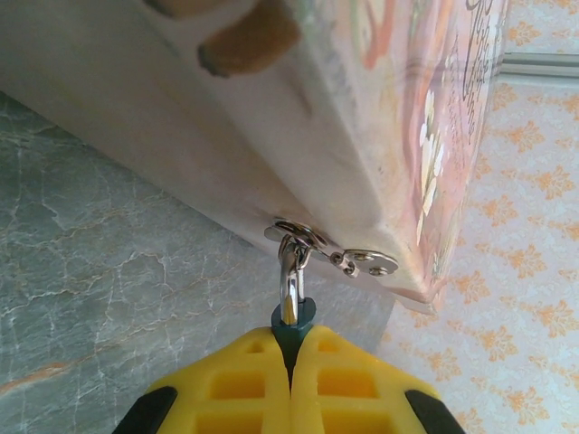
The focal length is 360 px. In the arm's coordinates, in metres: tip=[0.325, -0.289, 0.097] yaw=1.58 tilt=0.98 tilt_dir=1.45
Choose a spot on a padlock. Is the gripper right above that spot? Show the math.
Padlock: pixel (294, 316)
Where the gripper would land: (109, 247)
Gap right in the picture: about 0.002 m
Gap up in the picture: about 0.010 m (measured in the arm's xy plane; from this camera angle, the point appears below the landing spot)
Picture right, in the arm's axes = (cos(yaw), sin(yaw)) = (cos(1.58), sin(1.58)) = (-0.009, 1.000)
Picture up, in the arm's axes = (-sin(yaw), cos(yaw)) = (-1.000, -0.009)
Move = gap right * picture right + gap up * picture up = 0.002 * (-0.009, 1.000) + 0.010 * (-1.000, -0.009) = (-0.010, 0.002) m
New position = tip + move = (0.325, -0.289) + (-0.010, 0.002) = (0.315, -0.287) m
Length of the move = sqrt((-0.010)^2 + 0.002^2) = 0.010 m
Lined up (within 0.02 m)? 0.010 < 0.02, so yes
